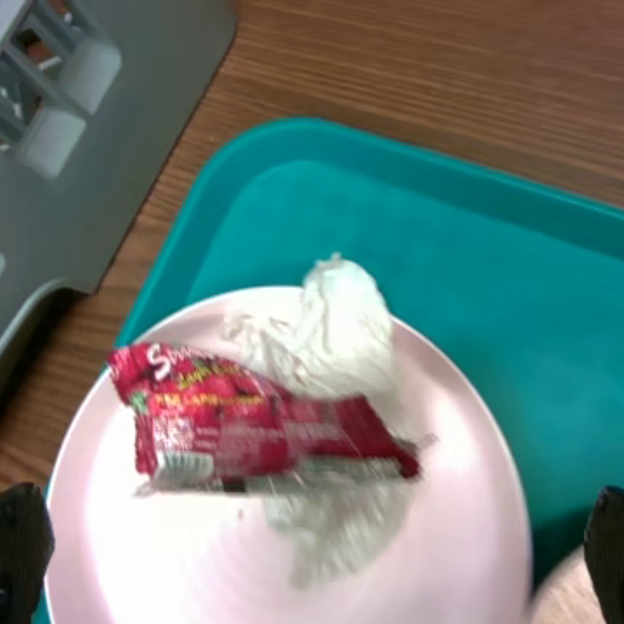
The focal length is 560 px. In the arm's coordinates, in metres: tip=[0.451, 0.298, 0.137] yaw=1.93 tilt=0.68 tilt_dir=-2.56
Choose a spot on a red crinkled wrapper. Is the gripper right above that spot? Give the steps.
Red crinkled wrapper: pixel (222, 418)
Spot straight below the gripper: (356, 486)
Error right in the image ~ -0.050 m
Error up in the image ~ 0.020 m
Image right, in the arm's axes = (cos(yaw), sin(yaw)) = (cos(1.93), sin(1.93)) = (-0.352, 0.936)
Image up, in the arm's axes = (-sin(yaw), cos(yaw)) = (-0.936, -0.352)
Move = error right * image right + error up * image up = -0.050 * (-0.352, 0.936) + 0.020 * (-0.936, -0.352) = (-0.001, -0.054) m
New position = tip + move = (0.451, 0.298) + (-0.001, -0.054) = (0.450, 0.244) m
Length of the move = sqrt((-0.001)**2 + (-0.054)**2) = 0.054 m
Lined up (within 0.02 m)? 0.054 >= 0.02, so no
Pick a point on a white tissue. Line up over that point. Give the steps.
White tissue: pixel (323, 347)
Spot straight below the gripper: (356, 486)
Error right in the image ~ -0.020 m
Error up in the image ~ 0.049 m
Image right, in the arm's axes = (cos(yaw), sin(yaw)) = (cos(1.93), sin(1.93)) = (-0.352, 0.936)
Image up, in the arm's axes = (-sin(yaw), cos(yaw)) = (-0.936, -0.352)
Move = error right * image right + error up * image up = -0.020 * (-0.352, 0.936) + 0.049 * (-0.936, -0.352) = (-0.039, -0.036) m
New position = tip + move = (0.451, 0.298) + (-0.039, -0.036) = (0.412, 0.262) m
Length of the move = sqrt((-0.039)**2 + (-0.036)**2) = 0.053 m
Lined up before the move (within 0.02 m)? 0.053 >= 0.02, so no
